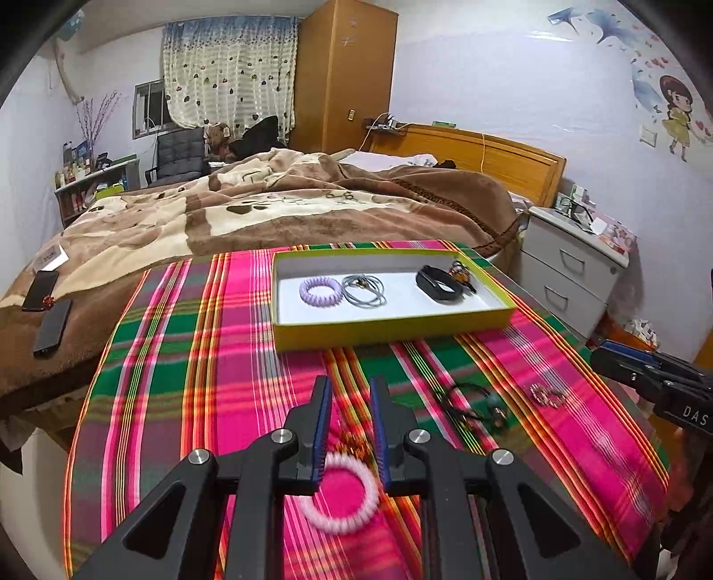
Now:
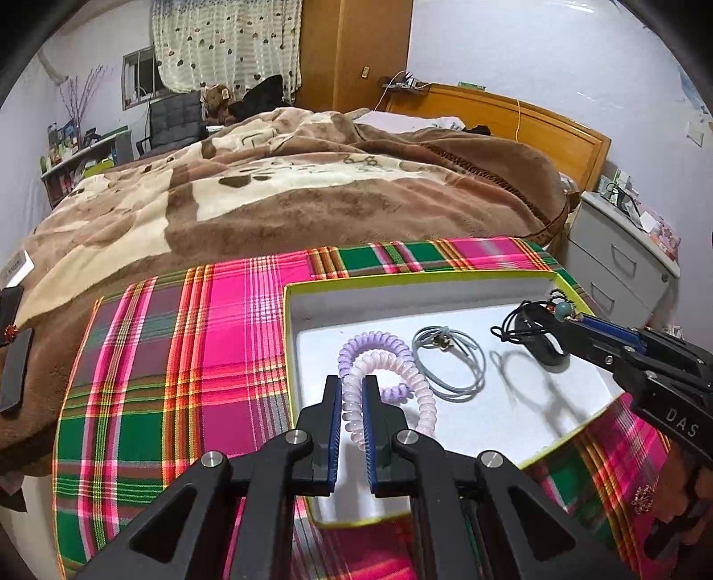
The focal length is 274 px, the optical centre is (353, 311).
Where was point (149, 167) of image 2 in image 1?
[162, 194]
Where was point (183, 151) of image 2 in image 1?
[192, 183]
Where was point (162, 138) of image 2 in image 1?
[168, 170]
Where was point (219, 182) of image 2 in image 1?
[227, 209]
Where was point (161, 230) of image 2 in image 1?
[183, 240]
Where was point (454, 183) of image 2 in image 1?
[416, 210]
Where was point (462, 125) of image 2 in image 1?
[435, 161]
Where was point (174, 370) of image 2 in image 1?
[207, 297]
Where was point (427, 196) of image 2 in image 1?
[389, 220]
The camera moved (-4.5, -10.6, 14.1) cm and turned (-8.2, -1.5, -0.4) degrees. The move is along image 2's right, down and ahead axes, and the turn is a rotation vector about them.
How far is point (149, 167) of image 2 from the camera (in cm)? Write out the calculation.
Match in image 1: (162, 194)
Lens distortion: too large to triangulate
Depth by eye ≈ 75.0 cm
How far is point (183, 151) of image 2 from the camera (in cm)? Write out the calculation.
Match in image 1: (192, 183)
Lens distortion: too large to triangulate
Depth by eye ≈ 76.6 cm
